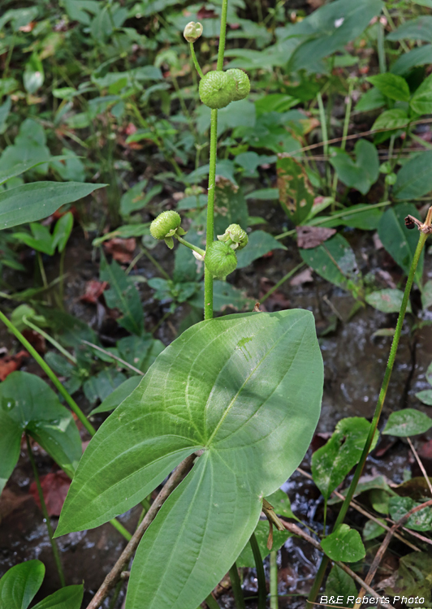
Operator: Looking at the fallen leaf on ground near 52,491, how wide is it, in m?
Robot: 0.033 m.
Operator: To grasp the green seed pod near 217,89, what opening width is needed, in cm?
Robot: 1.6 cm.
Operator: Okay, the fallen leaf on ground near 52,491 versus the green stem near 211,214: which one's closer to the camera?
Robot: The green stem.
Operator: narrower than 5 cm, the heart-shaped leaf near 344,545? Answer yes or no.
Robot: Yes.
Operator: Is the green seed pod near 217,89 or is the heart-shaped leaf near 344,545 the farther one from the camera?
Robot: The heart-shaped leaf.
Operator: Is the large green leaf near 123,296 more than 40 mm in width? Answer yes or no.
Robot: No.
